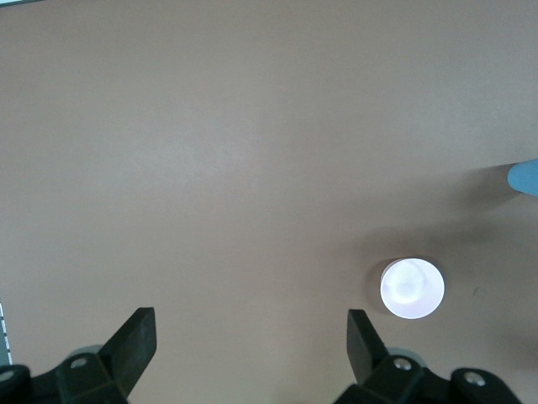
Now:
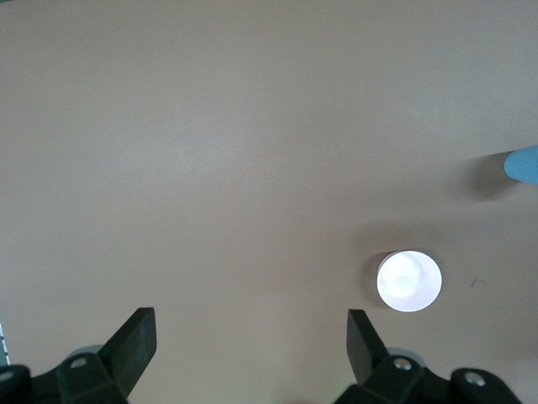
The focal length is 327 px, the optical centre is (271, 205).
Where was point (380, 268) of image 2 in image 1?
[383, 274]
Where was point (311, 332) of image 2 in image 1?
[314, 336]
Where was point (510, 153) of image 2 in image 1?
[514, 165]
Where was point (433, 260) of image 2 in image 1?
[436, 268]
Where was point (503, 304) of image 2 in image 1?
[504, 313]
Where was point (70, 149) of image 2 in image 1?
[79, 149]
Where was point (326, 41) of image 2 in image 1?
[336, 51]
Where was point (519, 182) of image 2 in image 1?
[521, 193]
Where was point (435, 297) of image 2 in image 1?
[438, 305]
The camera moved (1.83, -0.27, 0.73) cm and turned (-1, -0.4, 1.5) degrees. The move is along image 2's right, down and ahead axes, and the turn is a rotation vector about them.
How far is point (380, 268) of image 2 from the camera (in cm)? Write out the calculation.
Match in image 1: (383, 274)
Lens distortion: small
Corrected for the turn = (383, 274) rotated by (1, 0.4, -1.5) degrees = (387, 265)
Shift in x = 387 - 380 = 7 px, too small to triangulate
Depth by eye ≈ 63.0 cm
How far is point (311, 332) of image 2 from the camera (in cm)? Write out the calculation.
Match in image 1: (314, 336)
Lens distortion: small
Corrected for the turn = (314, 336) rotated by (1, 0.4, -1.5) degrees = (319, 328)
Shift in x = 319 - 311 = 8 px, too small to triangulate
Depth by eye ≈ 67.8 cm
